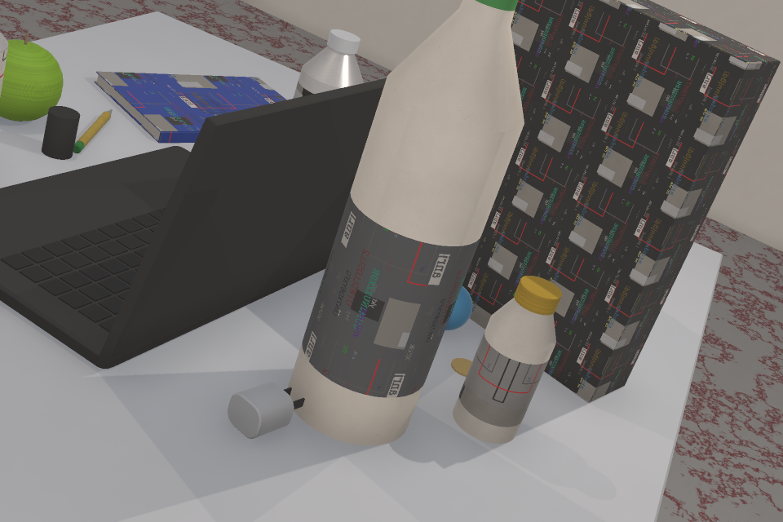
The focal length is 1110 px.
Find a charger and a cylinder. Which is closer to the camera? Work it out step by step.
Charger: at (262, 409), depth: about 69.7 cm
Cylinder: at (60, 132), depth: about 95.6 cm
Comparison: 69.7 < 95.6
Answer: charger
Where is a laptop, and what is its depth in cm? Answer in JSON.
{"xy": [208, 234], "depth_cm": 70.9}
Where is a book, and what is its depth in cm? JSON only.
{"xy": [182, 99], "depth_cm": 114.5}
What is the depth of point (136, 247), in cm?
84.9
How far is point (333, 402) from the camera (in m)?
0.724
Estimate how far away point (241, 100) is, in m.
1.195
